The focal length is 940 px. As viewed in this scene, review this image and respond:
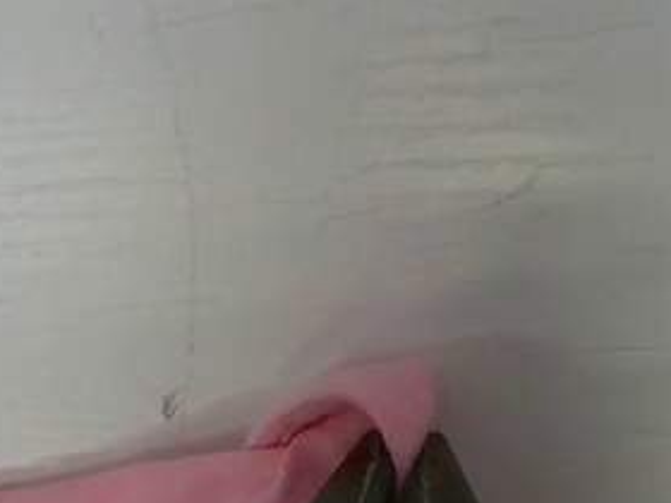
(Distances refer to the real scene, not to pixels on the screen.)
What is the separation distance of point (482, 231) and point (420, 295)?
15mm

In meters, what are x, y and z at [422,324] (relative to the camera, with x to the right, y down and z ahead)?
(0.014, 0.012, 0.151)

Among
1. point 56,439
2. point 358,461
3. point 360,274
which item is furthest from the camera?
point 56,439

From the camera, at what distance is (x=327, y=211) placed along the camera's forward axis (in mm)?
153

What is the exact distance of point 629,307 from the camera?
0.462 feet

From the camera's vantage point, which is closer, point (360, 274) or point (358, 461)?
point (358, 461)

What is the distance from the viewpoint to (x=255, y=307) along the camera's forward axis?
159 mm

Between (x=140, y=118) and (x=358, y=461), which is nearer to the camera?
(x=358, y=461)

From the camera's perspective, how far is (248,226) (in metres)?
0.157

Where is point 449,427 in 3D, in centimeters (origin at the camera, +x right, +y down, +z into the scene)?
(1.9, 2.9, 15.2)

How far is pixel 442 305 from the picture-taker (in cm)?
15.0

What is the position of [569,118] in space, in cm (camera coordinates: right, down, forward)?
(3.5, -2.0, 14.0)

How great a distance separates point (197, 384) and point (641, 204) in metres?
0.080

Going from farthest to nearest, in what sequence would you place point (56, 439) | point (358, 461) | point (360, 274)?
point (56, 439) → point (360, 274) → point (358, 461)

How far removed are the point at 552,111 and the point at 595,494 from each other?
6.1 centimetres

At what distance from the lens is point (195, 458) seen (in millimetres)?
164

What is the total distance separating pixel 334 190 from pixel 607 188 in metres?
0.043

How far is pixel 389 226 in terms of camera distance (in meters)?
0.150

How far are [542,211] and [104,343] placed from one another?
0.080m

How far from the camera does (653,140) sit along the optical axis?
0.448 ft

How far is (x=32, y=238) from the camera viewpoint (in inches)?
6.69

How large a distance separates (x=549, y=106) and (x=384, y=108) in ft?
0.083

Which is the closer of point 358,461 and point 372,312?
point 358,461
